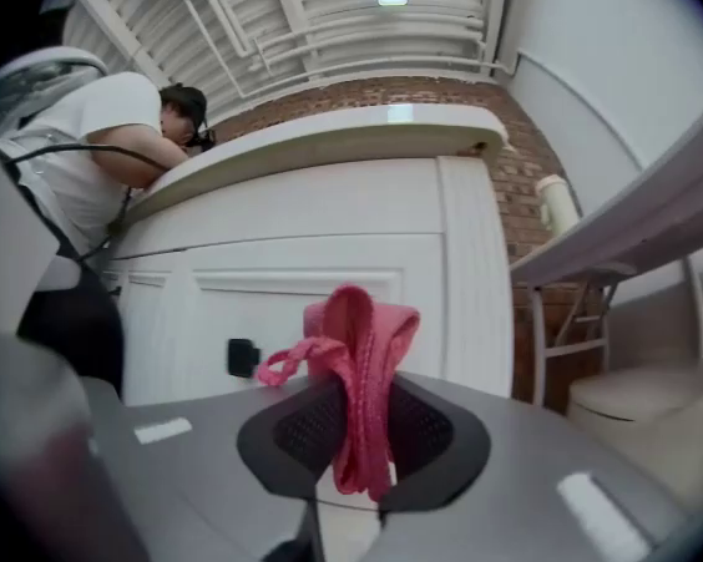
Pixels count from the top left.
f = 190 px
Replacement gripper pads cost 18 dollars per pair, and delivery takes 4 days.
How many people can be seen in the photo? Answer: One
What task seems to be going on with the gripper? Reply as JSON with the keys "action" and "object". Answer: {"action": "holding or moving", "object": "pink cloth"}
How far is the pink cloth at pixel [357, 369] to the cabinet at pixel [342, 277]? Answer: about 72 mm
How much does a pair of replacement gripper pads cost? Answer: 18 dollars
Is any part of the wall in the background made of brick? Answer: Yes, it is.
